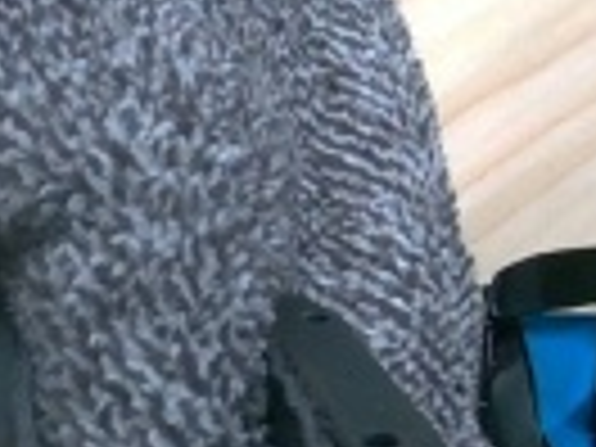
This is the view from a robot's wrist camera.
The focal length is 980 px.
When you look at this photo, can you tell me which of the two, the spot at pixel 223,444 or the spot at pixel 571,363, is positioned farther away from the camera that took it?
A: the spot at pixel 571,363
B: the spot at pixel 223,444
A
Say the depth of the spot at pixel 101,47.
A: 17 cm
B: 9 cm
B
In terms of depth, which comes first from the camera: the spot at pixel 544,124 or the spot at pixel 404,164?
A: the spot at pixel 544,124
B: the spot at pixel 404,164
B
